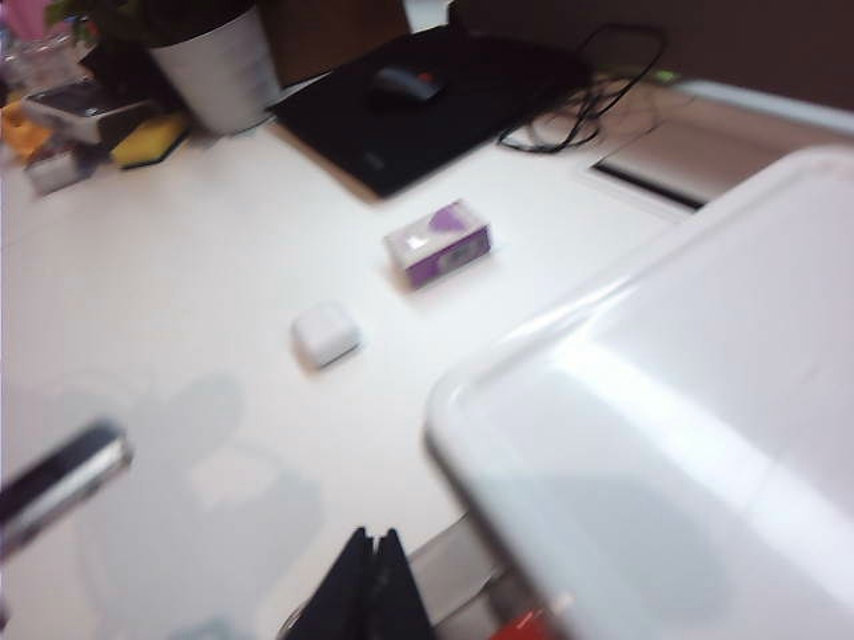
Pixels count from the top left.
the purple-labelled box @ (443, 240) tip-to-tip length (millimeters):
77
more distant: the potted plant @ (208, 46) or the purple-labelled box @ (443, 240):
potted plant
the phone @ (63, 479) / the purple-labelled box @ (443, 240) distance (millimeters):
322
